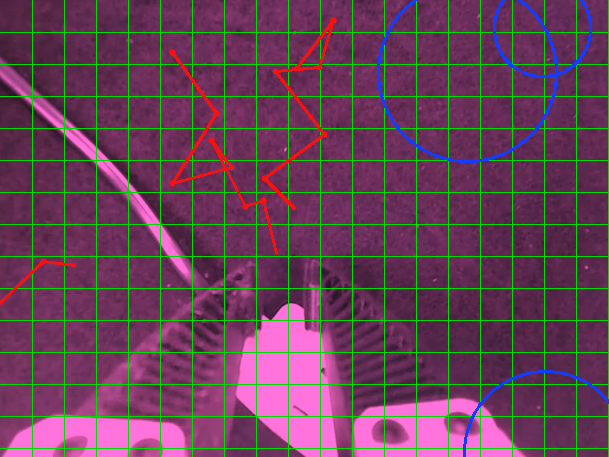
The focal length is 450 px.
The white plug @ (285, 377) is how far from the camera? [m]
0.132 m.
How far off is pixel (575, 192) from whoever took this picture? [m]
0.149 m.
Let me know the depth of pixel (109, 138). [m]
0.130 m.
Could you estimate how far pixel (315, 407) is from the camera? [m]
0.133 m.
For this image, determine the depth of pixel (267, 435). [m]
0.136 m.
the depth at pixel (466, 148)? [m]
0.143 m.
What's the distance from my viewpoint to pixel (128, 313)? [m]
0.133 m.
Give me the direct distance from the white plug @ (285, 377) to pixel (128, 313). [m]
0.049 m.
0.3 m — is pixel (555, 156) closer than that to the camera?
Yep.
